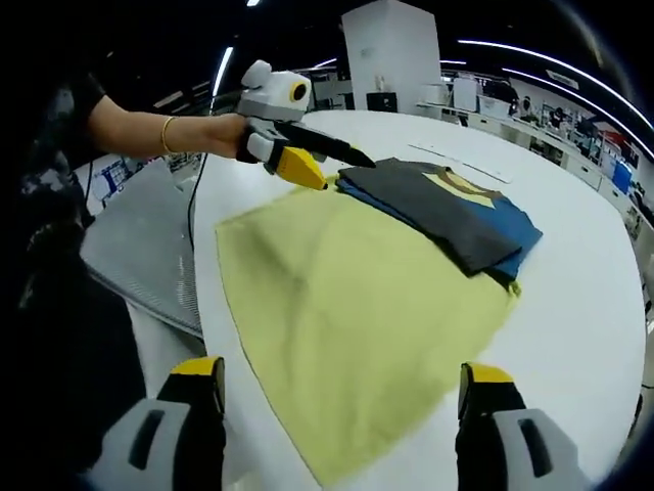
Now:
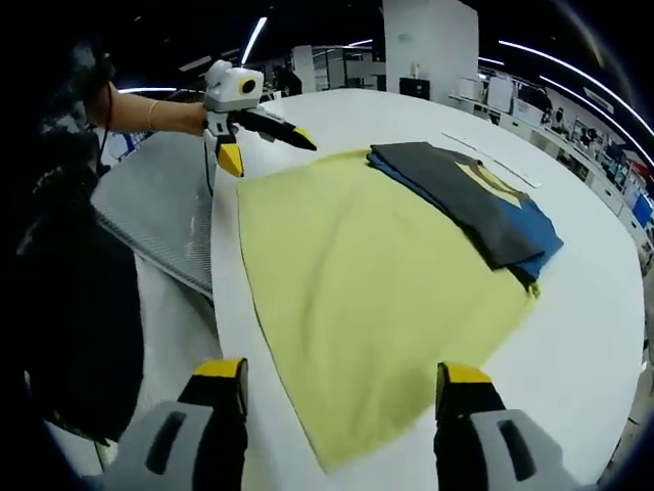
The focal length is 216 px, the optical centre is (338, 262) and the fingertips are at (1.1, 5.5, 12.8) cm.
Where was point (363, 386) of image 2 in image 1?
[351, 402]
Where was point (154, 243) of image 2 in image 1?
[144, 291]
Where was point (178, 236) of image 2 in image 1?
[165, 281]
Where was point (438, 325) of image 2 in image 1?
[418, 337]
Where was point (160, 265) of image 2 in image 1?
[152, 312]
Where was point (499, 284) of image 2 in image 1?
[476, 289]
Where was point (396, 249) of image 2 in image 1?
[369, 271]
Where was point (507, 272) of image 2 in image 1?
[484, 276]
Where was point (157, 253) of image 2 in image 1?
[148, 300]
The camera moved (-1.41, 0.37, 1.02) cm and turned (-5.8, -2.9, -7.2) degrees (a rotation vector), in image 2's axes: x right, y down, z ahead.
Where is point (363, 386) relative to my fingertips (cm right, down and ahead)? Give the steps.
Match in image 1: (351, 402)
Lens distortion: too large to triangulate
Depth by eye ≈ 12.7 cm
Right of the camera ≈ 1.7 cm
Down from the camera ≈ 8.3 cm
From the fingertips = (right, down, depth) - fingertips = (1.7, 8.3, 12.7) - (1.1, 5.5, 12.8) = (0.6, 2.8, -0.1) cm
Would the fingertips close on that exact spot? no
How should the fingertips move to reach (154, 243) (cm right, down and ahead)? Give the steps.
Match in image 1: (144, 291)
Lens distortion: too large to triangulate
Depth by eye ≈ 15.2 cm
Right of the camera ≈ -17.8 cm
Down from the camera ≈ -1.8 cm
From the fingertips = (right, down, depth) - fingertips = (-17.8, -1.8, 15.2) - (1.1, 5.5, 12.8) = (-18.9, -7.3, 2.4) cm
Would the fingertips close on that exact spot? no
